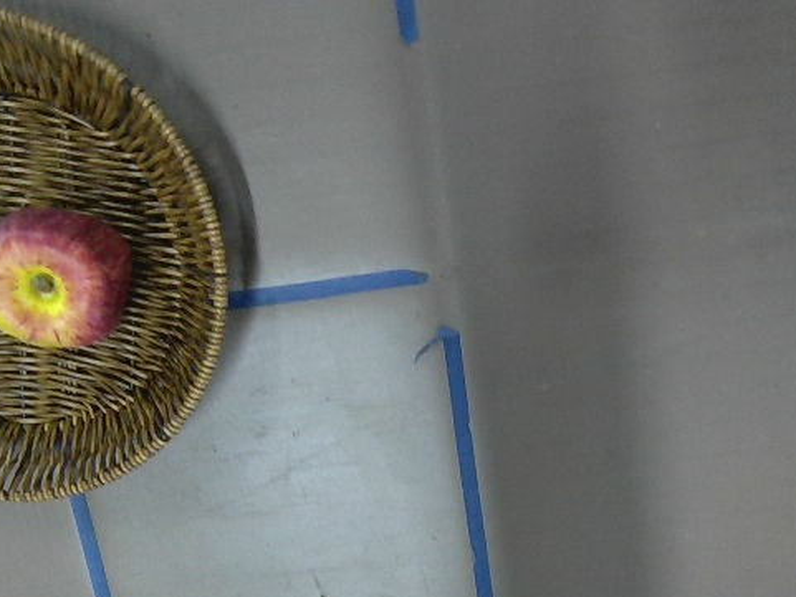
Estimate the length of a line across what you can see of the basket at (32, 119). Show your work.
Physical size ≈ 23.2 cm
Opposite edges: (74, 40), (74, 493)
Size in pixels = 493 - 40 = 453 px
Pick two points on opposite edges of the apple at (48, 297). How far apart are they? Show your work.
Physical size ≈ 7.0 cm
Opposite edges: (36, 345), (70, 210)
Size in pixels = √((70 - 36)² + (345 - 210)²) = 139 px
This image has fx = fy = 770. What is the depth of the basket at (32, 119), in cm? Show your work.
Distance from the camera = focal length × physical size / size in pixels = 770 × 23.2 / 453 = 39.4 cm
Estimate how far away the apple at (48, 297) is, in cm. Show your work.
Distance from the camera = focal length × physical size / size in pixels = 770 × 7.0 / 139 = 38.8 cm
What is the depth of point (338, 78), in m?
0.406
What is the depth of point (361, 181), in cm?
42.1
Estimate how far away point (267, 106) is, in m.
0.409
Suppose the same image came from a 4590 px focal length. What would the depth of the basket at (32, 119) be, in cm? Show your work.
Distance from the camera = focal length × physical size / size in pixels = 4590 × 23.2 / 453 = 235.1 cm
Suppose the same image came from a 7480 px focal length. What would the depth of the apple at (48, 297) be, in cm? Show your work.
Distance from the camera = focal length × physical size / size in pixels = 7480 × 7.0 / 139 = 376.7 cm
